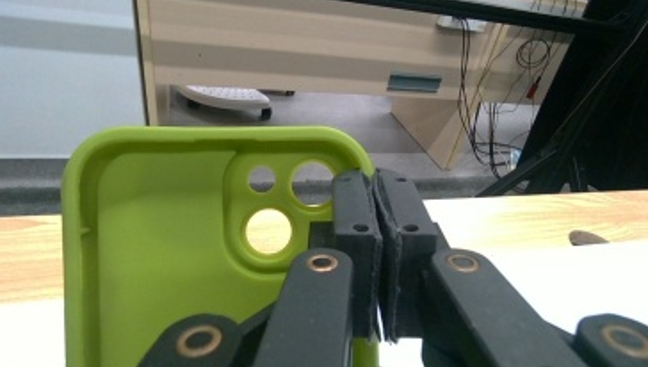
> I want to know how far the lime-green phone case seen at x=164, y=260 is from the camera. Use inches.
Its depth is about 4.8 inches.
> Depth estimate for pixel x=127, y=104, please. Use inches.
It's about 46.1 inches away.
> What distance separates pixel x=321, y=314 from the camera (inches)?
2.3 inches, roughly.
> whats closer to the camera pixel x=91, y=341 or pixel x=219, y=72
Closer: pixel x=91, y=341
